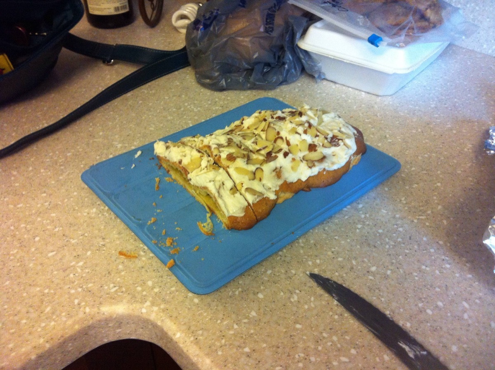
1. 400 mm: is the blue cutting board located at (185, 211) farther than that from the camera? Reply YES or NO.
YES
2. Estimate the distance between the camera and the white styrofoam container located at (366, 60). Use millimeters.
781 mm
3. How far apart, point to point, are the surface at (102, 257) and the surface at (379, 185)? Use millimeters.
340 mm
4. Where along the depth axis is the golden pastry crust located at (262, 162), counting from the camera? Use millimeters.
612 mm
